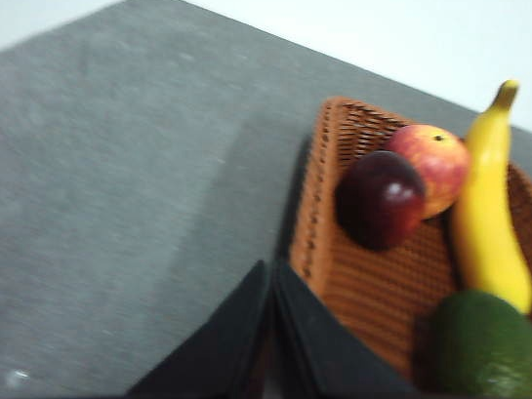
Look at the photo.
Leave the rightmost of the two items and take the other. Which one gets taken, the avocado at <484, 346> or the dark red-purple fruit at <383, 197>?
The dark red-purple fruit
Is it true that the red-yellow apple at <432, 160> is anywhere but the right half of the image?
No
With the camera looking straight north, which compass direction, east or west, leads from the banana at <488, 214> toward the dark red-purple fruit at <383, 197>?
West
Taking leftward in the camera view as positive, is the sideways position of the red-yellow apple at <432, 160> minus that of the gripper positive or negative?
Negative
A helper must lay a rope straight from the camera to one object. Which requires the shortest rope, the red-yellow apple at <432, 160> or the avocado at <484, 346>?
The avocado
